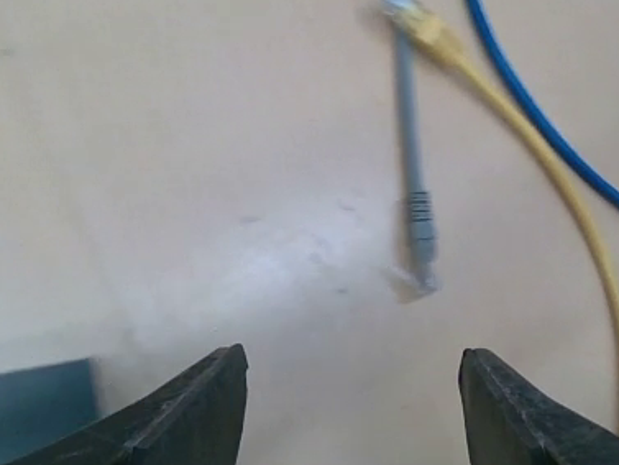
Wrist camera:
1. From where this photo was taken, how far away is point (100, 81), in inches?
~9.6 inches.
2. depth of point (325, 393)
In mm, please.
~240 millimetres.
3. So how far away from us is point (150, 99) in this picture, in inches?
~9.7 inches.
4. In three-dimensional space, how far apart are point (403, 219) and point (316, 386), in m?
~0.078 metres.
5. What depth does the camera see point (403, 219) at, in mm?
~266 millimetres.
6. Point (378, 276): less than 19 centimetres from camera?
No.
